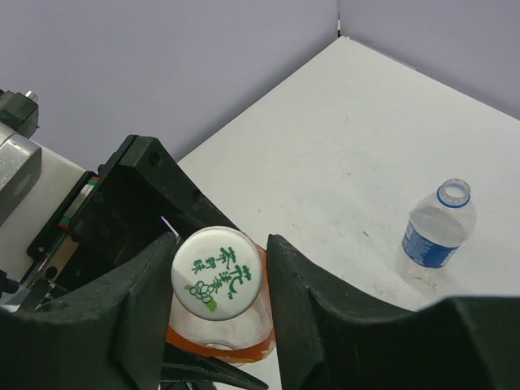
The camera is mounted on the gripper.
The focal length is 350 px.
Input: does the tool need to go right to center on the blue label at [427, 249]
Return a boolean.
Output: True
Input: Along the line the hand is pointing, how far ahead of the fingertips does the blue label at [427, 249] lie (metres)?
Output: Approx. 0.150 m.
